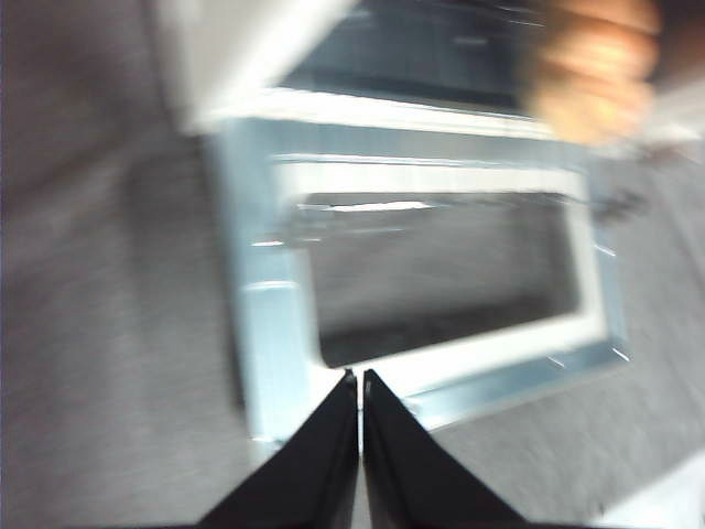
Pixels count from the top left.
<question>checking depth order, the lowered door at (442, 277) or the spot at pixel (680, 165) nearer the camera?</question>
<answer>lowered door at (442, 277)</answer>
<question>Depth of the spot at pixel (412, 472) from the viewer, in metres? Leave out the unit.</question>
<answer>0.076</answer>
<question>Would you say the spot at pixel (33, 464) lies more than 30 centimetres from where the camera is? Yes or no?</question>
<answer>no</answer>
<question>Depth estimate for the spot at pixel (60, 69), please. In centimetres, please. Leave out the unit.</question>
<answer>22.8</answer>
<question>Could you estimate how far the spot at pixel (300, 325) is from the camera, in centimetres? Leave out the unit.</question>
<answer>23.1</answer>
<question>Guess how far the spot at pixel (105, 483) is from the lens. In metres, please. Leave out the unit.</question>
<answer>0.222</answer>
